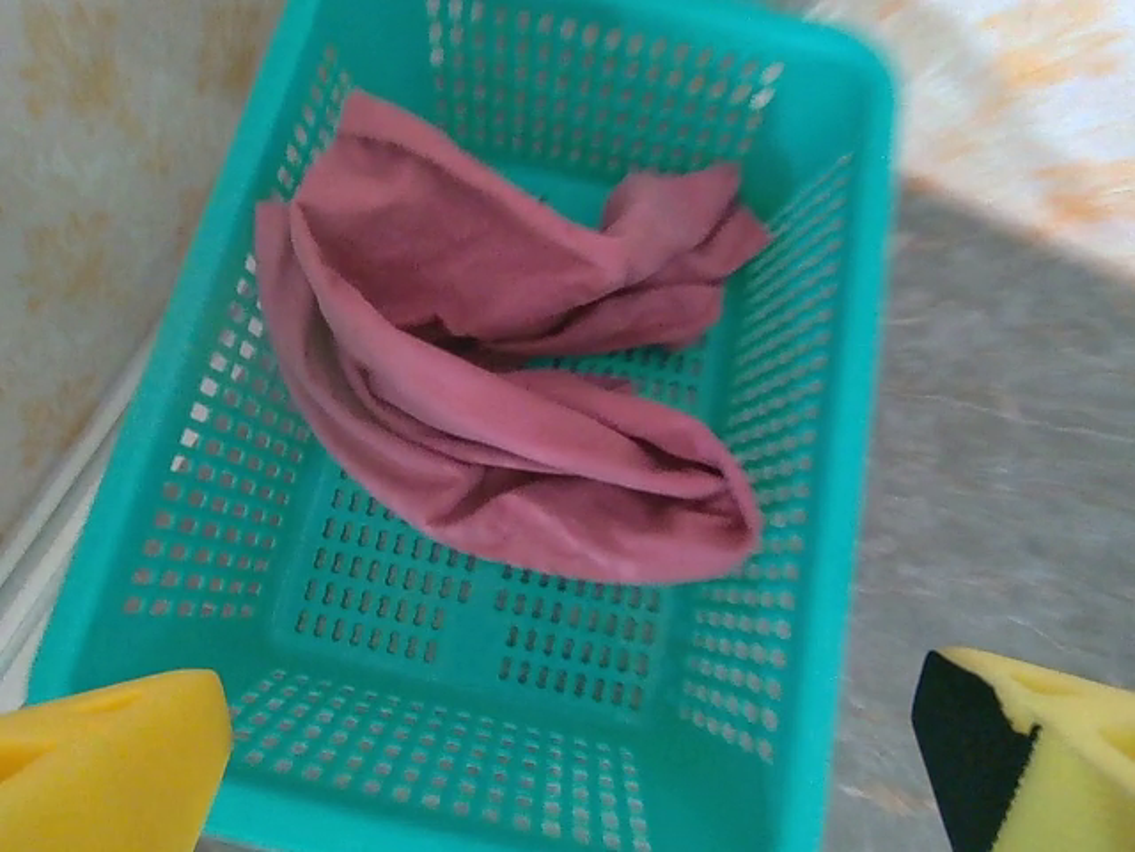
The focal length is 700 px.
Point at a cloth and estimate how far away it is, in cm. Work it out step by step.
Position in the image: (415, 276)
Opposite edges: (472, 552), (540, 202)
Apparent size = sqrt((540 - 472)**2 + (552 - 202)**2) = 357 px
Actual size ~ 13.5 cm
Depth = focal length * actual size / apparent size = 700 * 13.5 / 357 = 26.5 cm
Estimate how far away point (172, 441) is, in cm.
25.6
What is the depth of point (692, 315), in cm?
33.7
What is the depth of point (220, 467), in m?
0.28
